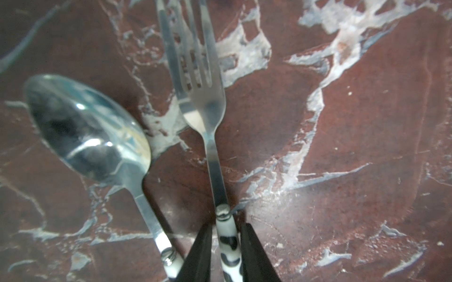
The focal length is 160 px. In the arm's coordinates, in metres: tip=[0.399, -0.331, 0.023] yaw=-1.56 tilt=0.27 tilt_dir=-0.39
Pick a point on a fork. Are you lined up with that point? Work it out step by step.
Fork: pixel (210, 103)
Spot straight below the gripper: (225, 229)
Error right in the picture ≈ -0.007 m
Error up in the picture ≈ 0.070 m
Picture right, in the arm's axes = (cos(yaw), sin(yaw)) = (cos(-1.56), sin(-1.56)) = (0.011, -1.000)
Picture up, in the arm's axes = (-sin(yaw), cos(yaw)) = (1.000, 0.011)
Move = error right × picture right + error up × picture up = -0.007 × (0.011, -1.000) + 0.070 × (1.000, 0.011) = (0.070, 0.008) m
New position = tip + move = (0.399, -0.331) + (0.070, 0.008) = (0.469, -0.323) m
Distance to move = √(0.070² + 0.008²) = 0.070 m
Lined up (within 0.02 m)? 0.070 ≥ 0.02, so no
